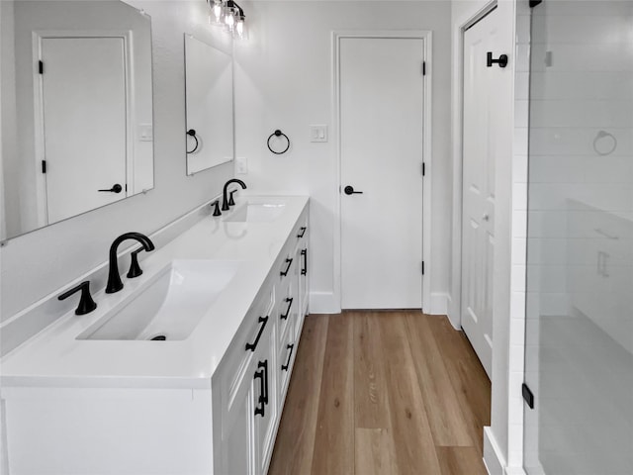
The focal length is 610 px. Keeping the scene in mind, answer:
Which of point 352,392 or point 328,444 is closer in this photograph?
point 328,444

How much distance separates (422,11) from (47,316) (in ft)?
11.2

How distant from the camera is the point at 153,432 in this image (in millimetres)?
1354

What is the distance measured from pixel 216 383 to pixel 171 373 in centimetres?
10

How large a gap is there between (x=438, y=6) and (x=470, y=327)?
86.1 inches

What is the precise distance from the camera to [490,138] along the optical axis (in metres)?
3.30

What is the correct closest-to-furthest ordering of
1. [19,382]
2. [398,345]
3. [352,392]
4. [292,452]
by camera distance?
[19,382]
[292,452]
[352,392]
[398,345]

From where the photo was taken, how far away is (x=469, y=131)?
3818 mm

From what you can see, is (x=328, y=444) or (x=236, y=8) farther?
(x=236, y=8)

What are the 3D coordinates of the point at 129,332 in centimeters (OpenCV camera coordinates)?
(-58, 29, 187)

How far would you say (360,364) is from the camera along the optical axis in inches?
141

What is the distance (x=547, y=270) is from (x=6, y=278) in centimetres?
163

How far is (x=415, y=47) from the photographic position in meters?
4.24

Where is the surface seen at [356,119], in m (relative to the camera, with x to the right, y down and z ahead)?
(0.29, -0.85, 4.34)

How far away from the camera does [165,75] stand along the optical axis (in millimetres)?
2795

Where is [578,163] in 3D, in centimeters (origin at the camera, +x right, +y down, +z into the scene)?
(76, -21, 176)

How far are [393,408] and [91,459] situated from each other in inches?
75.4

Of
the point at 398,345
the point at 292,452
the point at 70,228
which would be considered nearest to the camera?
the point at 70,228

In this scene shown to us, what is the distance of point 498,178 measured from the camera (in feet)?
7.64

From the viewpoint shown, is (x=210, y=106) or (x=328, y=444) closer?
(x=328, y=444)

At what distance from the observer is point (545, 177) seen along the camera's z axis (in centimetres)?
201

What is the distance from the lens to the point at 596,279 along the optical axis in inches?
64.7

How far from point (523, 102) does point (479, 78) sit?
1512 millimetres
